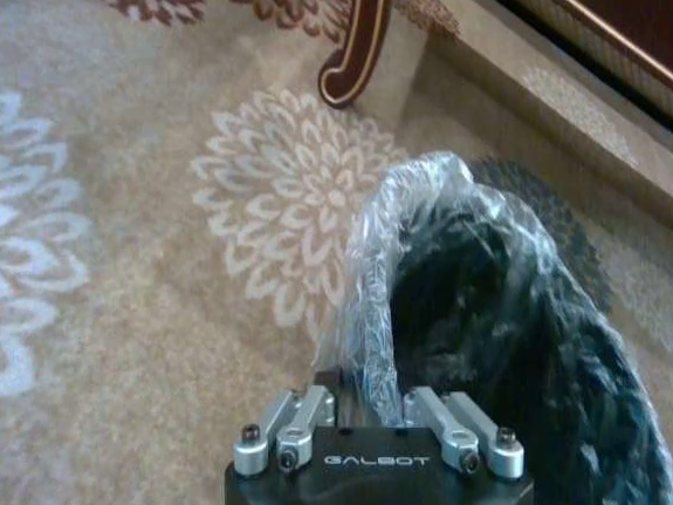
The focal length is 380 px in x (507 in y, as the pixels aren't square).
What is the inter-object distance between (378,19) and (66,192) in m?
0.52

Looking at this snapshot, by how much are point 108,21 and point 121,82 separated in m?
0.13

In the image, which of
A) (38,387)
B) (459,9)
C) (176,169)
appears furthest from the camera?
(459,9)

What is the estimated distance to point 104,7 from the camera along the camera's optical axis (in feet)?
2.19

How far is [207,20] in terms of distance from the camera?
2.484ft

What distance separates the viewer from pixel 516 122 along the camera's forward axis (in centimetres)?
105.3

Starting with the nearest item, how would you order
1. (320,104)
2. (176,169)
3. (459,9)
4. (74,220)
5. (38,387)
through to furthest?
(38,387)
(74,220)
(176,169)
(320,104)
(459,9)

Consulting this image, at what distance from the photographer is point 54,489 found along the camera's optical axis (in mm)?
327

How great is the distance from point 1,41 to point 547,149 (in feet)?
3.87

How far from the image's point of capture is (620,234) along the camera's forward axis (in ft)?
3.10

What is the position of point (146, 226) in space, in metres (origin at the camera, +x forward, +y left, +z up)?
(0.486, 0.241, 0.025)

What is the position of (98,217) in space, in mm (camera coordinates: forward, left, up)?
(469, 292, 33)

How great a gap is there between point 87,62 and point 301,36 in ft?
1.40

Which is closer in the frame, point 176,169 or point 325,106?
point 176,169

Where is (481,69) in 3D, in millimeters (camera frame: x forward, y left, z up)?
(1147, -448, 422)

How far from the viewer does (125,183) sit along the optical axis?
0.51 m

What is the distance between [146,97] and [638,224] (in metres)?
1.21

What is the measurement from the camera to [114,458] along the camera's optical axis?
0.35 metres

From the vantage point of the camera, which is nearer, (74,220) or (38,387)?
(38,387)

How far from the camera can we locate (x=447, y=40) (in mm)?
1160

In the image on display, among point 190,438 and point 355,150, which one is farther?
point 355,150

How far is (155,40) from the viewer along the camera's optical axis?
26.45 inches

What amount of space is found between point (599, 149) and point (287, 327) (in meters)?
1.20
